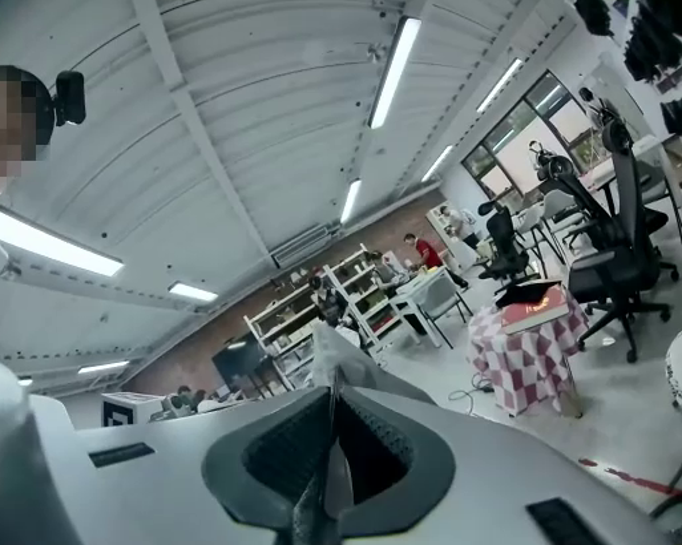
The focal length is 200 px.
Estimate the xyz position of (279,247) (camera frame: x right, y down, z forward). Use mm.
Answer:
(-1187, -486, 3814)

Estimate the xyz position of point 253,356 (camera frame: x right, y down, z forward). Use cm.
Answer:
(-175.3, 166.3, 360.2)

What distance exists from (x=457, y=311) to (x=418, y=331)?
2.245ft

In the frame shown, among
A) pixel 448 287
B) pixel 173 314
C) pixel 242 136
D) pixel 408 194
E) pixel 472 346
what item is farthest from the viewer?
pixel 408 194

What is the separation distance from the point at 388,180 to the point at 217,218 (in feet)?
11.676

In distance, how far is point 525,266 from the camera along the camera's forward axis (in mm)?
1724

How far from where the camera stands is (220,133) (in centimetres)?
142.0

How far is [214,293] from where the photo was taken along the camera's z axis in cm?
309.6

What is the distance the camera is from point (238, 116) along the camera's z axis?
138.9 centimetres

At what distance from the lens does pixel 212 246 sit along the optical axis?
103.71 inches

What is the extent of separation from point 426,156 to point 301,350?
15.464 feet

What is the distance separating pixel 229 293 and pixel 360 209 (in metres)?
3.500

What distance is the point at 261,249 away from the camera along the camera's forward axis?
3398 millimetres

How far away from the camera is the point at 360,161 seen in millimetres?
2885

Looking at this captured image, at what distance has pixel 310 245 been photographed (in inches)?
164.00

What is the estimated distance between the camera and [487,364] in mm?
794

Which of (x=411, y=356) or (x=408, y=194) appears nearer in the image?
(x=411, y=356)

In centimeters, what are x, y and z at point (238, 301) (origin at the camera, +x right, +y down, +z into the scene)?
(-220.1, 59.3, 401.2)

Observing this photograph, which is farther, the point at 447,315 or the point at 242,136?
the point at 447,315

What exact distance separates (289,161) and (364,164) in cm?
121.7

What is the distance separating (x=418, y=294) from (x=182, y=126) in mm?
2742

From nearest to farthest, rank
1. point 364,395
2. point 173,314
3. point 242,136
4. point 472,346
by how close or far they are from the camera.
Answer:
point 364,395
point 472,346
point 242,136
point 173,314
